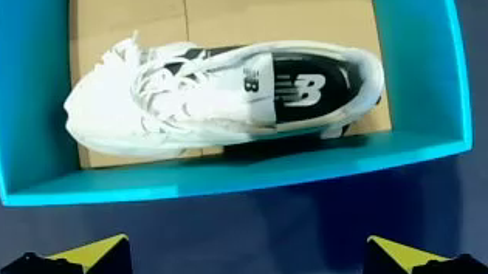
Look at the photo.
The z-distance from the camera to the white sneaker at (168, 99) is 251 mm.
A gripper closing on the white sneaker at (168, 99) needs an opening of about 72 mm.
